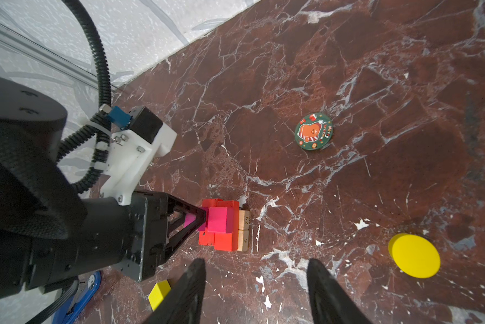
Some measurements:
Prompt: To line up with the pink-magenta cube seen at x=219, y=214, should the gripper sidestep left or right?
Response: left

Prompt: In terms of the image's left and right, which way does the pink-magenta cube seen at x=219, y=214 go to reach the round green badge?
Response: right

Prompt: relative to the pink-magenta cube seen at x=219, y=214, is the round green badge down or up in the photo
Response: up

